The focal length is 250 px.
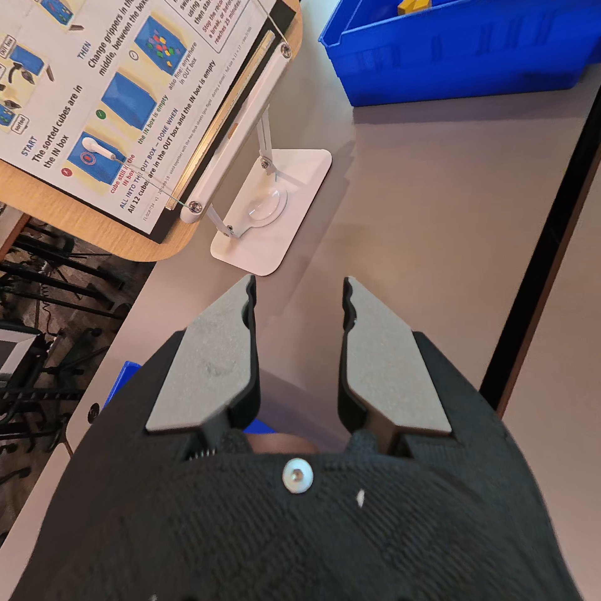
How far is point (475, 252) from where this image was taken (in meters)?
0.258

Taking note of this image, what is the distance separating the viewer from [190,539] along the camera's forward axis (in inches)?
1.65

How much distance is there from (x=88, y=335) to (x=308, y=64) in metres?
2.476

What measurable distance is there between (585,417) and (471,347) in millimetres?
83

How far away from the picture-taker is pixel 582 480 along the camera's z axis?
18.0 centimetres

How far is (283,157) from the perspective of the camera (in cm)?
44.0

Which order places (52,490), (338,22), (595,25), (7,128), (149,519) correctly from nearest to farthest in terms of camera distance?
1. (149,519)
2. (7,128)
3. (595,25)
4. (338,22)
5. (52,490)

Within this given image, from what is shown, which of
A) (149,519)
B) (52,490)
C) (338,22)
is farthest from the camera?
(52,490)

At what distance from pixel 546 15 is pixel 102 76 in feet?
1.257

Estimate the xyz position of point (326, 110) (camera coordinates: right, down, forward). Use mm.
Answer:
(44, -326, 433)

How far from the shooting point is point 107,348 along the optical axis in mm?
1763

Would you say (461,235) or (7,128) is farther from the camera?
(461,235)

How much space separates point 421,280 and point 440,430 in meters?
0.240

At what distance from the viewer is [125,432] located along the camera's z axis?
0.199ft

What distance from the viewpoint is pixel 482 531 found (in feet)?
0.141

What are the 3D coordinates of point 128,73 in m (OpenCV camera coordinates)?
(-0.146, -0.193, 0.214)

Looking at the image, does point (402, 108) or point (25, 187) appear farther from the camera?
point (402, 108)

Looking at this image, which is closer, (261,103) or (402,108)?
(261,103)

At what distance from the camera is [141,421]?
63mm

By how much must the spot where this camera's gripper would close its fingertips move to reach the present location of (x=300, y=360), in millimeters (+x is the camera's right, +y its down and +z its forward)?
(0, 88, 159)

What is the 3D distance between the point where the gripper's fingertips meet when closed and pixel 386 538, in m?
0.124

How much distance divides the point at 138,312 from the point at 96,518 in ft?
1.764

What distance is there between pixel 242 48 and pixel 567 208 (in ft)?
1.149

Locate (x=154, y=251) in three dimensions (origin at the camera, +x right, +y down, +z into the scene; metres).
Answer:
(-0.147, -0.049, 0.254)

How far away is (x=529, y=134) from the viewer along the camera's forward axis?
0.883 feet

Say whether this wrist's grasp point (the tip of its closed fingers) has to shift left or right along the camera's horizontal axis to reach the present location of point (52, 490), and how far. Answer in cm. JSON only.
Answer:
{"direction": "left", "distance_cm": 44.3}

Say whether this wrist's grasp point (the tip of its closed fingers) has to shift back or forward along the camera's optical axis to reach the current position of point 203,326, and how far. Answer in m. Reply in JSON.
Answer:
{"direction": "back", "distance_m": 0.059}
